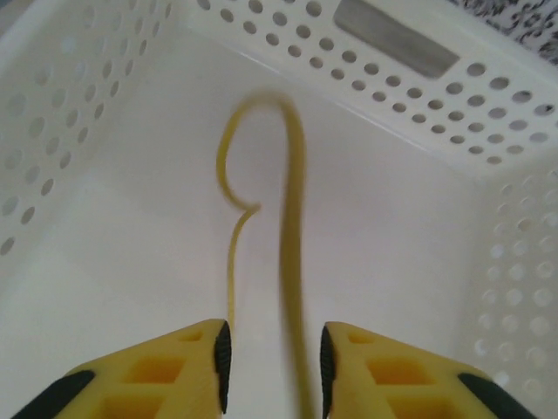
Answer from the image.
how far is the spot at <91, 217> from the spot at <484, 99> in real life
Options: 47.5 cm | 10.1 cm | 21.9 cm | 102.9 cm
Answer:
21.9 cm
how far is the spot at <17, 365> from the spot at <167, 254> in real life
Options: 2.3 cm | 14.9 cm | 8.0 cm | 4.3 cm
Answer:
8.0 cm
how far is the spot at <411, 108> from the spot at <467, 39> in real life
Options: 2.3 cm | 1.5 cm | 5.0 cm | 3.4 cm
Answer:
5.0 cm
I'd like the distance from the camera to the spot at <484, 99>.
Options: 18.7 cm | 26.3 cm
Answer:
18.7 cm
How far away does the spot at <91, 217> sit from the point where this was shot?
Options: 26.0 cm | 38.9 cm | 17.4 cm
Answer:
17.4 cm
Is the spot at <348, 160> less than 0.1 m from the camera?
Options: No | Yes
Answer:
No
